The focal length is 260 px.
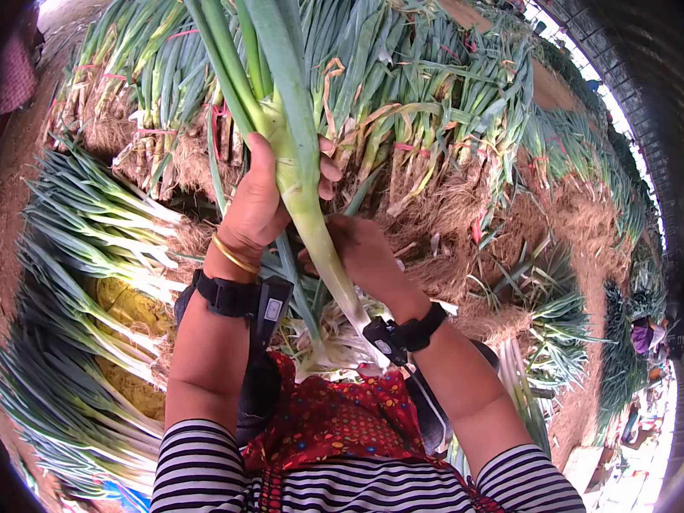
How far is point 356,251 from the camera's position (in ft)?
0.928

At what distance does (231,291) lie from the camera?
0.243 m

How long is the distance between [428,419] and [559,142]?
202.4 cm

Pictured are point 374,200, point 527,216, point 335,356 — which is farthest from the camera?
point 527,216

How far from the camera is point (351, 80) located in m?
0.570

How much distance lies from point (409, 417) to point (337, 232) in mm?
386

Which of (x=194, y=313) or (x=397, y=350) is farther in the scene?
(x=397, y=350)

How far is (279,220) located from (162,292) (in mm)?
625

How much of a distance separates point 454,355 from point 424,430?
0.273 m

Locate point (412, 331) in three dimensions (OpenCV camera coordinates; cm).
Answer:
(7.8, 8.4, 27.9)

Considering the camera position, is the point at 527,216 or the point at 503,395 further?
the point at 527,216

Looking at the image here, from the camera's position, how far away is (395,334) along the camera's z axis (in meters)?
0.307

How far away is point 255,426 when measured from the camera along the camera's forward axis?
1.066ft

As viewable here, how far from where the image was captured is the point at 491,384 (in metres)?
0.252

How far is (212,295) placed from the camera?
0.779ft

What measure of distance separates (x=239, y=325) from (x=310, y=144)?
7.61 inches

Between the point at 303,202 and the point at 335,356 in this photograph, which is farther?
the point at 335,356

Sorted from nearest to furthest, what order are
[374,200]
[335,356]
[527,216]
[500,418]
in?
[500,418]
[335,356]
[374,200]
[527,216]

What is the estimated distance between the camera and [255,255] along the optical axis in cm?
26.2

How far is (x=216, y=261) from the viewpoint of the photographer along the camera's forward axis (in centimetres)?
23.9

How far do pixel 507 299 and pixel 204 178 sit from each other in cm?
132.6

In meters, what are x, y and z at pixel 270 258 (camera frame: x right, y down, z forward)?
(-0.187, 0.006, 0.677)

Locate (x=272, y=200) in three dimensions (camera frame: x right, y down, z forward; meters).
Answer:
(-0.061, -0.049, 0.223)
